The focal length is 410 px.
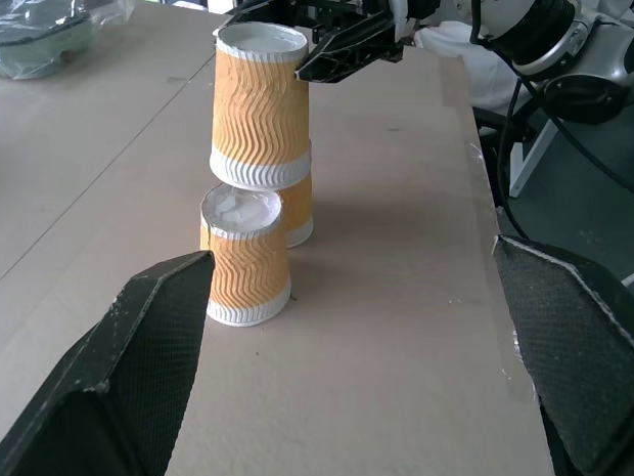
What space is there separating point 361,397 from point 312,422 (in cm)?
3.7

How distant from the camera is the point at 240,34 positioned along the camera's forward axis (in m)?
0.25

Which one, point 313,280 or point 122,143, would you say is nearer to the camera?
point 313,280

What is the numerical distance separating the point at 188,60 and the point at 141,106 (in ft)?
0.47

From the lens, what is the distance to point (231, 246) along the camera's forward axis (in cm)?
25.7

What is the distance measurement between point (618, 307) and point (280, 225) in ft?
0.73

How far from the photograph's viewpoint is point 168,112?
48.4 centimetres

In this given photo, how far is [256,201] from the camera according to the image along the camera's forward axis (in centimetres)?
27.6

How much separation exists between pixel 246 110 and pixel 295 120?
32mm

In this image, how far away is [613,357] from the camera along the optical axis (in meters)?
0.06

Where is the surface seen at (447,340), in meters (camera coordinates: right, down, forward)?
(0.099, 0.078, 0.306)

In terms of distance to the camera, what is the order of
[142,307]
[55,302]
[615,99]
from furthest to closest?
[615,99] > [55,302] > [142,307]

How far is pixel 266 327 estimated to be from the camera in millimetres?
295

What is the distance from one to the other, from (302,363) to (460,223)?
22.0 centimetres

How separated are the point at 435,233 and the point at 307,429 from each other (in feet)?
0.72

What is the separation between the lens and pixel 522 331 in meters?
0.09

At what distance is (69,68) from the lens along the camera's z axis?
1.719ft

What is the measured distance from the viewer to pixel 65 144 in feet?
1.36

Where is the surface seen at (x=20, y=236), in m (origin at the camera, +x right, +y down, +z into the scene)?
(-0.239, -0.001, 0.325)

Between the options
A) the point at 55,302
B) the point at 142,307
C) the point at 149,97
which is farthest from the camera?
the point at 149,97

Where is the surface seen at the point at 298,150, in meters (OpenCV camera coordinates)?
(-0.013, -0.059, 0.276)

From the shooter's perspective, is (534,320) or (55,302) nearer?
(534,320)

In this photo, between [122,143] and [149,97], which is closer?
[122,143]
